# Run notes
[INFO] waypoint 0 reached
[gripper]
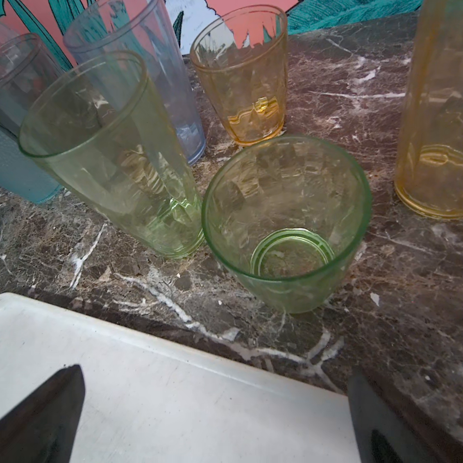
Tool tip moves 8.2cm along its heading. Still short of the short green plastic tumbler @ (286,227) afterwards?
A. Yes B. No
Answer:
A.
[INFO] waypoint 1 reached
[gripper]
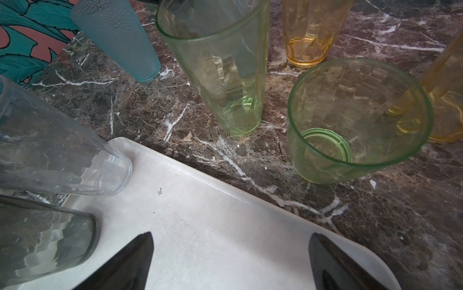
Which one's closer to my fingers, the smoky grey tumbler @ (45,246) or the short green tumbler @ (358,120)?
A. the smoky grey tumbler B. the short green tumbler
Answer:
B.
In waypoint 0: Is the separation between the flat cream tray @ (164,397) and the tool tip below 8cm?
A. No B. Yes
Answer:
A.
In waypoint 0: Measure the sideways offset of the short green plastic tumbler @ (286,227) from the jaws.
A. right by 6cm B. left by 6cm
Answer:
A.
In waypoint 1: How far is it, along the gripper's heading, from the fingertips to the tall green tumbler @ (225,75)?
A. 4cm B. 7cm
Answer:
B.
